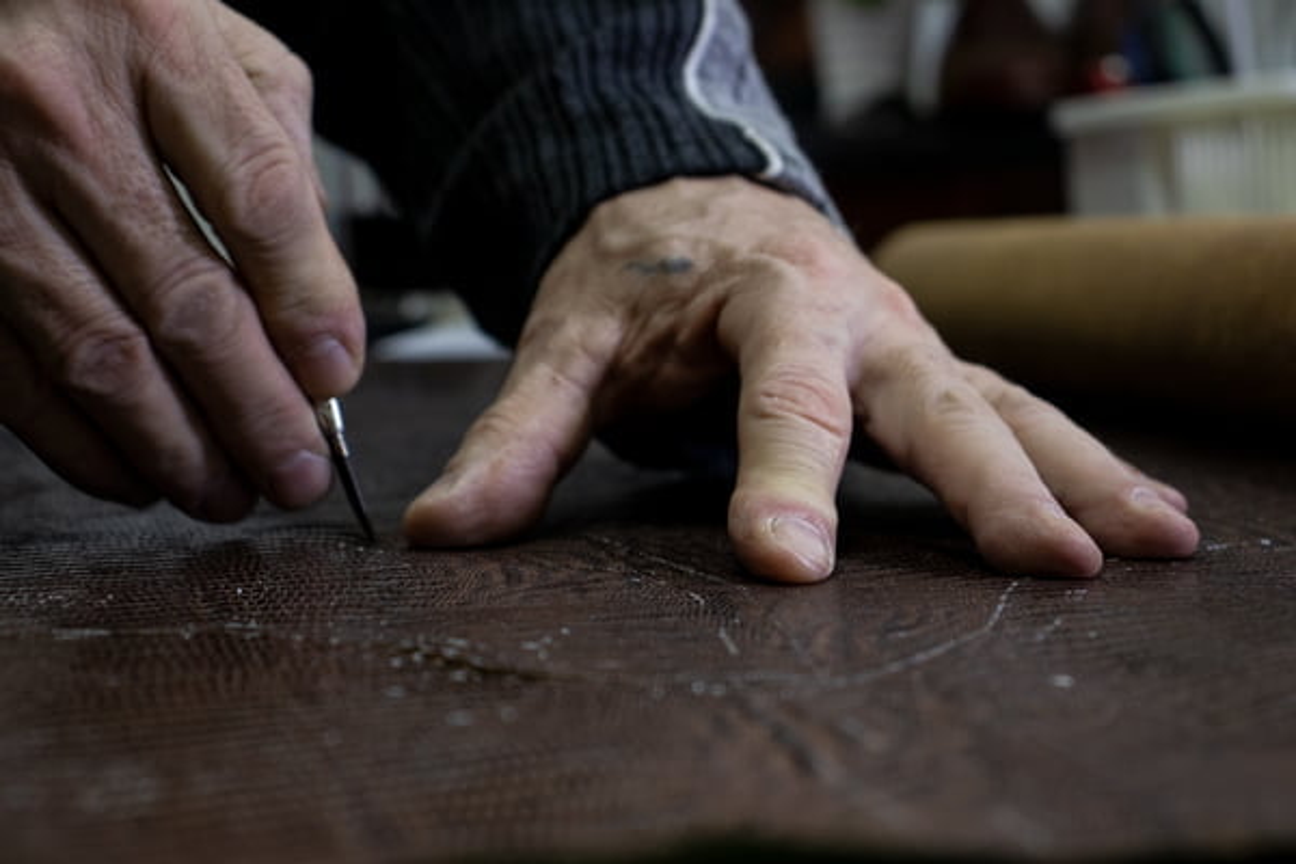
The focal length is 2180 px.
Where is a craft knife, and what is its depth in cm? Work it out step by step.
Position in the image: (344, 461)
Opposite edges: (325, 400), (370, 541)
Size in the image = √((370 − 325)² + (541 − 400)²) = 148 px
Physical size ≈ 3.1 cm
Depth = focal length × physical size / size in the image = 2180 × 3.1 / 148 = 45.7 cm
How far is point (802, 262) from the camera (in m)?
0.479
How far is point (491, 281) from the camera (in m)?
0.583
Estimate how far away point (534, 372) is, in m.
0.474
